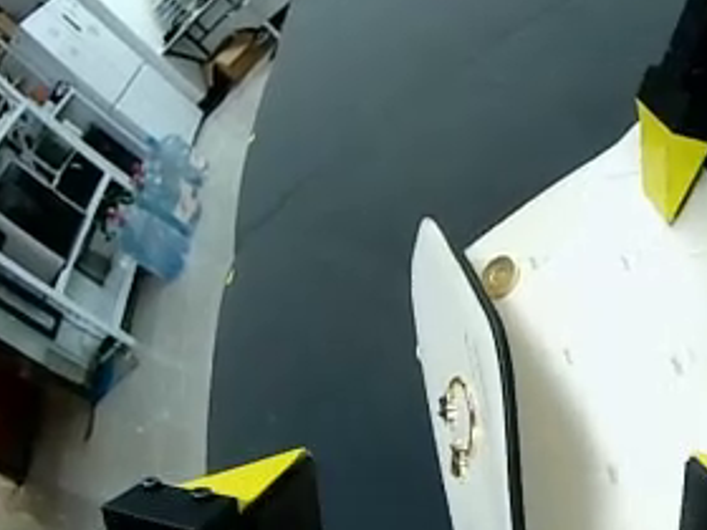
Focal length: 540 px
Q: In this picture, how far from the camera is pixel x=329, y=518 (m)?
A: 0.283 metres
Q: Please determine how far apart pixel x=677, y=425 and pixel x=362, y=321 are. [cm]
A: 23.7 centimetres
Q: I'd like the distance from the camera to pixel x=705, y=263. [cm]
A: 14.6 centimetres
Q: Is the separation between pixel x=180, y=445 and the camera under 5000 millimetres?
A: yes
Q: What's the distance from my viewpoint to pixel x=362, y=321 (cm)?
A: 34.9 centimetres
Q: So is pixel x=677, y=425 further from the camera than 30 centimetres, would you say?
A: no
